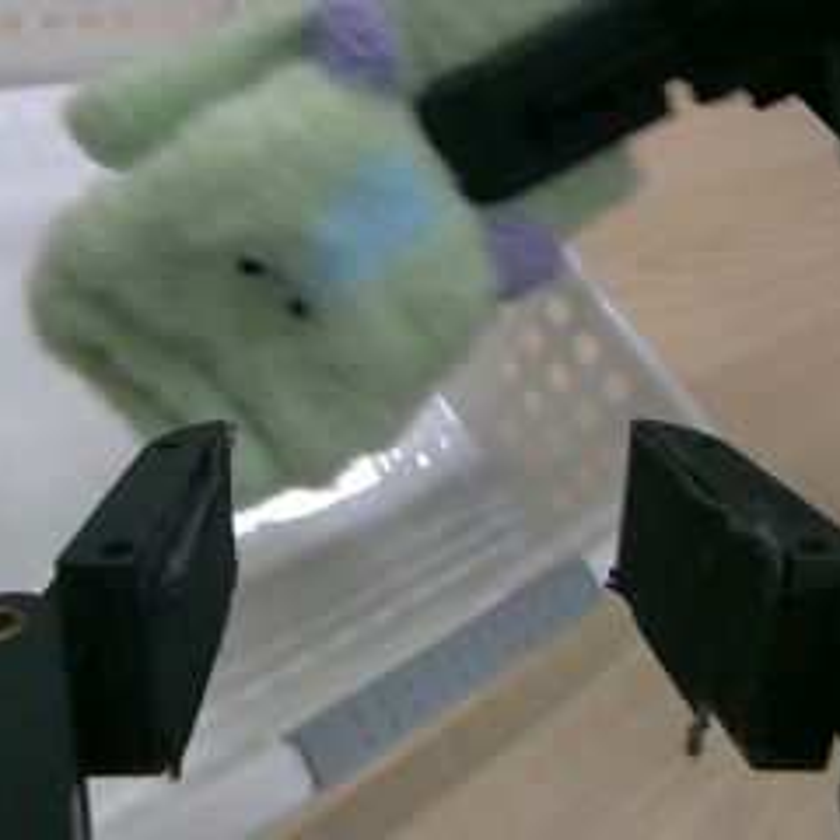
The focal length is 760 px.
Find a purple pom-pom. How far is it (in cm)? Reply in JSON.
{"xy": [351, 40], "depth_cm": 12.0}
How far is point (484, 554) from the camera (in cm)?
26.5
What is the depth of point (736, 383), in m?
0.36
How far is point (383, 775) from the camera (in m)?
0.22
